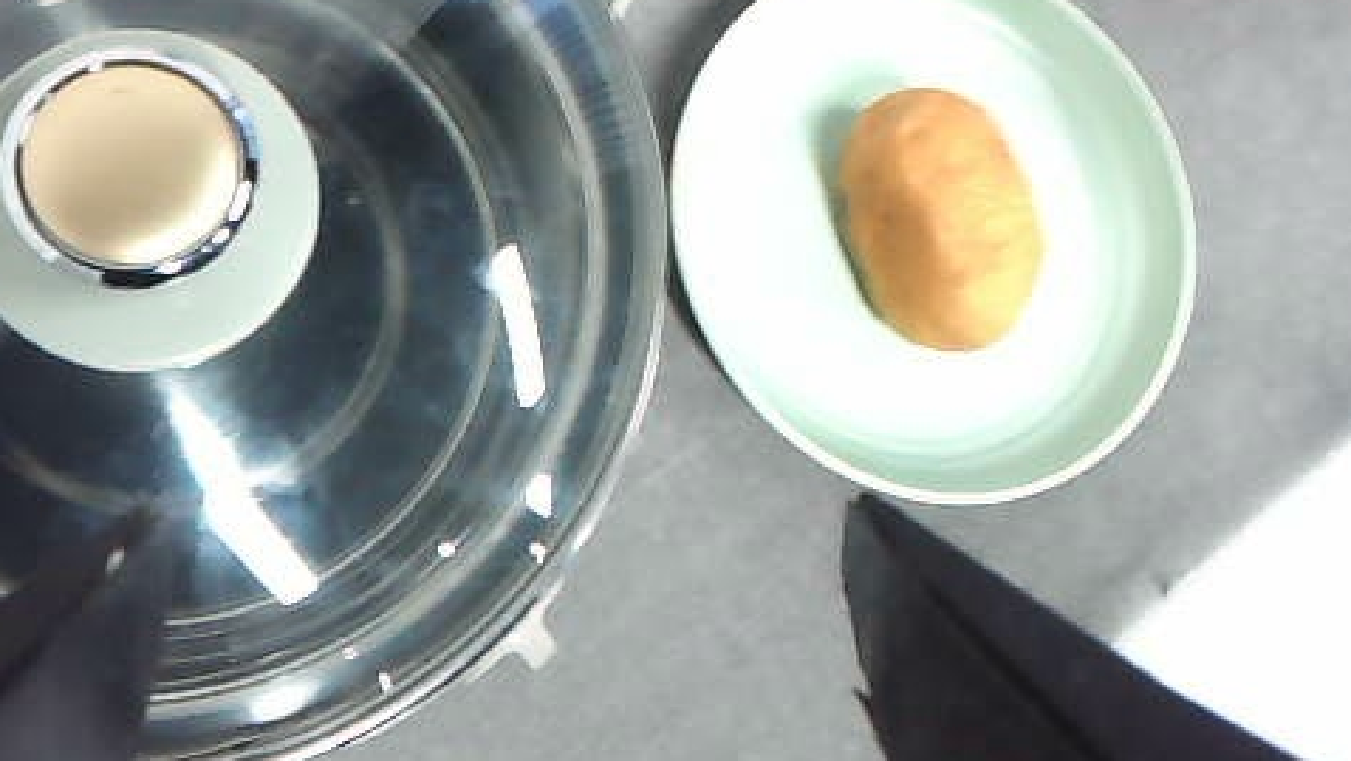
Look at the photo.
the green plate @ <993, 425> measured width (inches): 8.1
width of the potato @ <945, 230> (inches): 2.5
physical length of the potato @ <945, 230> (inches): 3.6
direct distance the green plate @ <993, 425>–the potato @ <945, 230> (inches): 3.4
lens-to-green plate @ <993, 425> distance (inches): 18.7
